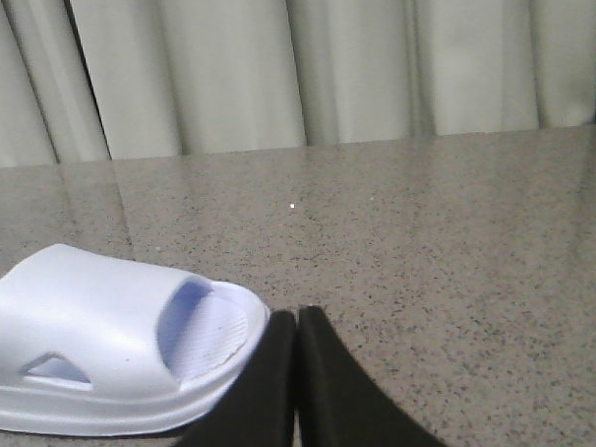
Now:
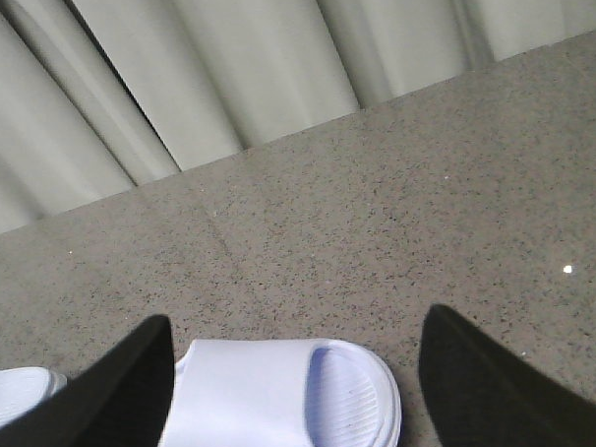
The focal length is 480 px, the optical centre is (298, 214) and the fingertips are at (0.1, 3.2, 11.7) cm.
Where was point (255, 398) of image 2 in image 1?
[106, 299]
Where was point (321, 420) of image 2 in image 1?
[177, 347]
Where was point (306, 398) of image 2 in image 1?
[163, 316]
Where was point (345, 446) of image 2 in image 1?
[196, 367]
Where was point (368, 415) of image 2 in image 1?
[231, 343]
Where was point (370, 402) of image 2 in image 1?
[238, 334]
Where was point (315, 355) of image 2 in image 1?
[189, 288]
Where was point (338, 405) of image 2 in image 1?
[202, 339]
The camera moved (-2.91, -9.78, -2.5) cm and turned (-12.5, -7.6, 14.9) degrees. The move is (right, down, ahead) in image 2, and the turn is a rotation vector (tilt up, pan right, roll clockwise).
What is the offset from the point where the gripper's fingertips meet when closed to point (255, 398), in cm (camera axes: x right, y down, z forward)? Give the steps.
Same point in image 1: (106, 299)
Lens distortion: small
Without the rotation = (106, 299) rotated by (12.5, 7.6, -14.9) degrees = (193, 229)
Shift in y = 229 − 398 = -169 px
Pixels from centre = 229 − 214 = 15 px
Depth = (focal length × move down − pixels from centre × move ahead) / shift = (480 × (-9.78) − 15 × (-2.5)) / (-169) = (-4694.4 − (-37.5)) / (-169) = -4656.9 / (-169) = 27.6 cm
Right of the camera = (x − centre x) × depth / focal length = (255 − 298) × 27.6 / 480 = -2.5 cm
Down from the camera = (y − centre y) × depth / focal length = (398 − 214) × 27.6 / 480 = 10.6 cm
Offset = (right, down, depth) − fingertips = (-2.5, 10.6, 27.6) − (0.1, 3.2, 11.7) = (-2.6, 7.4, 15.9) cm
Would closing now pinch that exact spot? no
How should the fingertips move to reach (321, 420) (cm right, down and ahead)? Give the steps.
Same point in image 1: (177, 347)
Lens distortion: small
Without the rotation = (177, 347) rotated by (12.5, 7.6, -14.9) degrees = (268, 255)
Shift in y = 255 − 420 = -165 px
Pixels from centre = 255 − 214 = 41 px
Depth = (focal length × move down − pixels from centre × move ahead) / shift = (480 × (-9.78) − 41 × (-2.5)) / (-165) = (-4694.4 − (-102.5)) / (-165) = -4591.9 / (-165) = 27.8 cm
Right of the camera = (x − centre x) × depth / focal length = (321 − 298) × 27.8 / 480 = 1.3 cm
Down from the camera = (y − centre y) × depth / focal length = (420 − 214) × 27.8 / 480 = 11.9 cm
Offset = (right, down, depth) − fingertips = (1.3, 11.9, 27.8) − (0.1, 3.2, 11.7) = (1.2, 8.7, 16.1) cm
Would closing now pinch that exact spot? no
